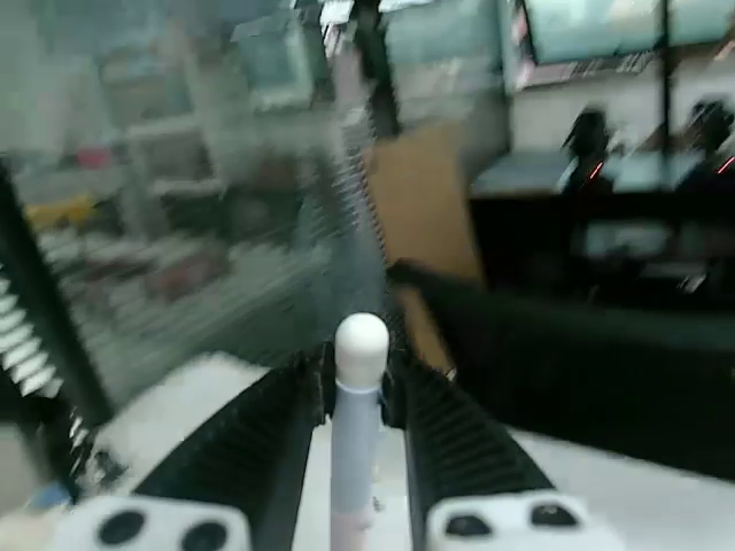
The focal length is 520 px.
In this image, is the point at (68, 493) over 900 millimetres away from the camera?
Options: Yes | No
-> No
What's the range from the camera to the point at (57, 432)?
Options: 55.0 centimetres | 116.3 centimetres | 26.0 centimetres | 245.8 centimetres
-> 55.0 centimetres
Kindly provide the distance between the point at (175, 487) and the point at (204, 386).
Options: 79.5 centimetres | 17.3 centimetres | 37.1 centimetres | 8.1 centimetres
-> 79.5 centimetres
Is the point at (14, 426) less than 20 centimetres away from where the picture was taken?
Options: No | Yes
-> No
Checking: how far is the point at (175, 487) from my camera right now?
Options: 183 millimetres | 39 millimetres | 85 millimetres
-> 85 millimetres
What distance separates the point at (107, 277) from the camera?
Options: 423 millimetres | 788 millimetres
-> 788 millimetres
